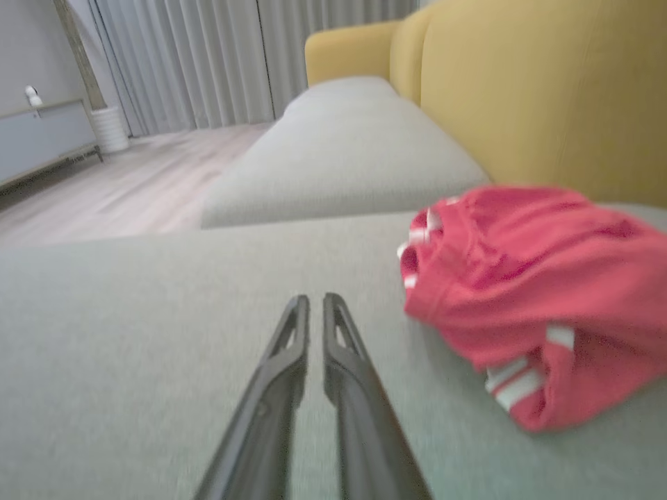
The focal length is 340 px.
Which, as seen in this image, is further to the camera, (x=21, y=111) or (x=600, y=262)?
(x=21, y=111)

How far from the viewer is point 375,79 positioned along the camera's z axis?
91.19 inches

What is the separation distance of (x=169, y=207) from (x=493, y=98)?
145.7 centimetres

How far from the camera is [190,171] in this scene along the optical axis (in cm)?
220.0

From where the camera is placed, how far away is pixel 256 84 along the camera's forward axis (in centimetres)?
352.0

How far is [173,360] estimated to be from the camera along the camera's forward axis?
0.724 ft

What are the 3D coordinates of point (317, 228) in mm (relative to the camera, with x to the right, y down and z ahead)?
(-19, -24, 400)

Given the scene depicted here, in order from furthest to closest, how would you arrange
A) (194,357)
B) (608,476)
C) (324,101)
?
1. (324,101)
2. (194,357)
3. (608,476)

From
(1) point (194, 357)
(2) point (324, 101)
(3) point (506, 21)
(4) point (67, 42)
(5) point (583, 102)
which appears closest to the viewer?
(1) point (194, 357)

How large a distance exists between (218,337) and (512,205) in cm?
23.9

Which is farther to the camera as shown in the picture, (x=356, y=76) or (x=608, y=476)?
(x=356, y=76)

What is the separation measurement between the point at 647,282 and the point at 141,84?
14.249ft

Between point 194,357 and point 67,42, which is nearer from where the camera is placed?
point 194,357

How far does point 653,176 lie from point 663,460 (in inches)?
19.35

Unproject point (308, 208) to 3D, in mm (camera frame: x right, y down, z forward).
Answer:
(-46, -73, 616)

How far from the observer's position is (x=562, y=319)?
0.16 metres

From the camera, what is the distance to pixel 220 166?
2.22 metres

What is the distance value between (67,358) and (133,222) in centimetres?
149.2

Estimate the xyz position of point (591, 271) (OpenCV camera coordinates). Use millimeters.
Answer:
(126, 11, 173)

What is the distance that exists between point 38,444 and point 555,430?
0.28 m

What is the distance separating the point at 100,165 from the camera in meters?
2.71

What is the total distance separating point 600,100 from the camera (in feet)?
1.52

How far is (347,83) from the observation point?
219.5 cm
